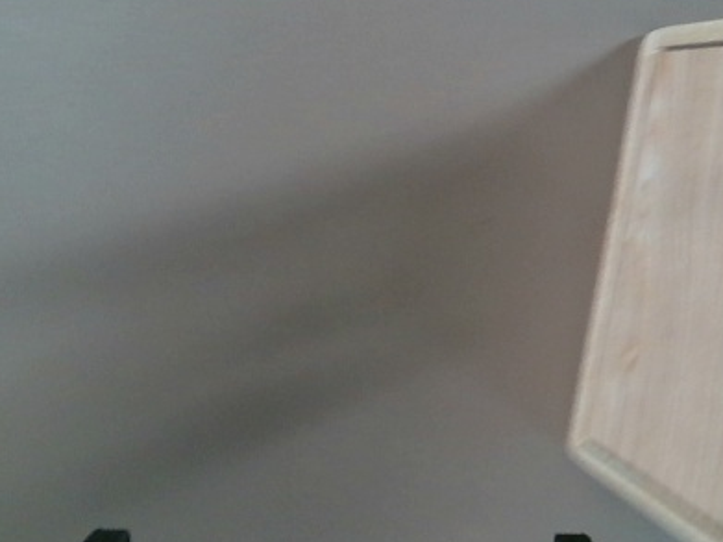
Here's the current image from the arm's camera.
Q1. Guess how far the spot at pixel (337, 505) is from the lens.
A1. Its depth is about 51.4 cm.

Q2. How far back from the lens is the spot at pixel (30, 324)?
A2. I'd say 41.7 cm.

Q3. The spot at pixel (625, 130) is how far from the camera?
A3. Roughly 53.0 cm from the viewpoint.

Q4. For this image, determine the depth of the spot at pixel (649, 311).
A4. Depth: 49.5 cm.

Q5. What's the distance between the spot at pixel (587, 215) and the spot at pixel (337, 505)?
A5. About 28.3 cm apart.

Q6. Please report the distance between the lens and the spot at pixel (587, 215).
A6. It's roughly 53.7 cm from the lens.

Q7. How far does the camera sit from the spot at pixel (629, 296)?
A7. 51.4 cm.

